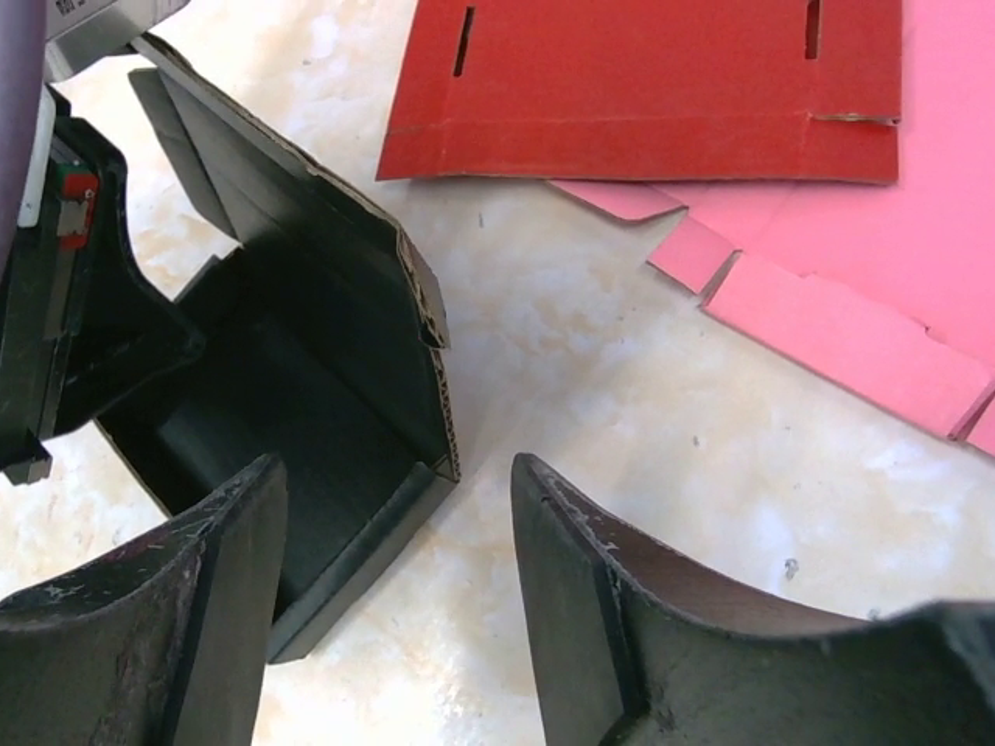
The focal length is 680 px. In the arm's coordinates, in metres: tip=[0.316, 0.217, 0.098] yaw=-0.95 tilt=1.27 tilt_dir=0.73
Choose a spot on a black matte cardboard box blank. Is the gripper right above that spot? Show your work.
Black matte cardboard box blank: at (313, 387)
Where the gripper would land: (483, 529)
Error right in the picture ≈ -0.064 m
Error up in the picture ≈ 0.055 m
Picture right, in the arm's axes = (cos(yaw), sin(yaw)) = (cos(-0.95), sin(-0.95)) = (0.582, -0.813)
Picture up, in the arm's axes = (-sin(yaw), cos(yaw)) = (0.813, 0.582)
Move = error right · picture right + error up · picture up = -0.064 · (0.582, -0.813) + 0.055 · (0.813, 0.582) = (0.007, 0.084) m
New position = tip + move = (0.316, 0.217) + (0.007, 0.084) = (0.323, 0.301) m
Distance to move = √(0.007² + 0.084²) = 0.084 m
Lined up (within 0.02 m)? 0.084 ≥ 0.02, so no
